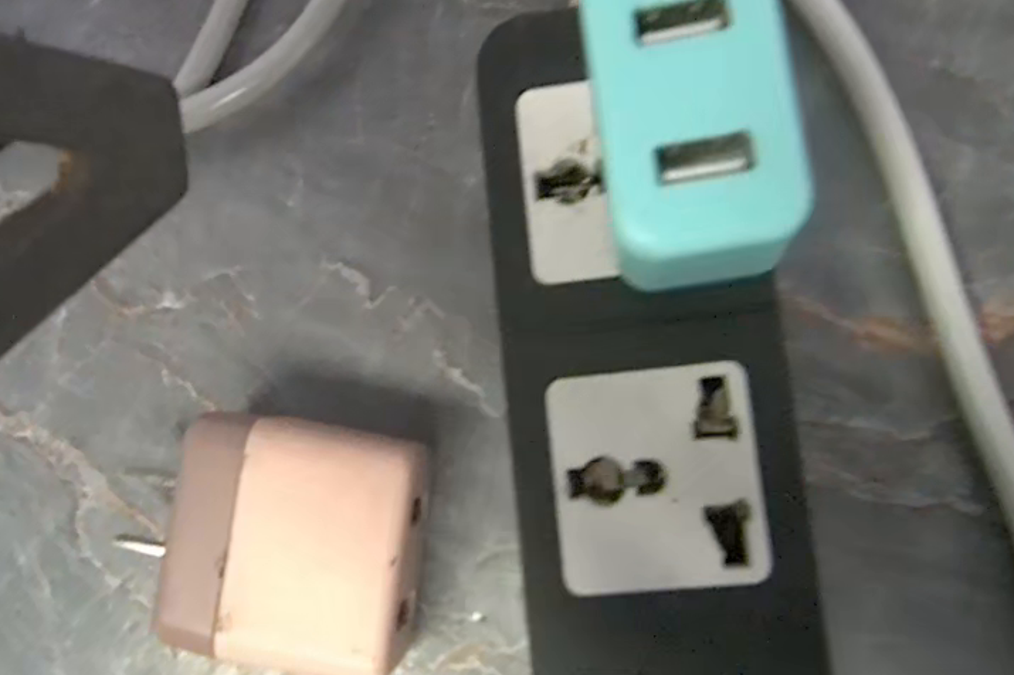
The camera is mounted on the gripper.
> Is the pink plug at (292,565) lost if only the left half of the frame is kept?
no
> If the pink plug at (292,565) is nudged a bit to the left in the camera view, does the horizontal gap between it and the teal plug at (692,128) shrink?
no
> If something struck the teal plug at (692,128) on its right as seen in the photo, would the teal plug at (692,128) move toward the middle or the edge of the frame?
the middle
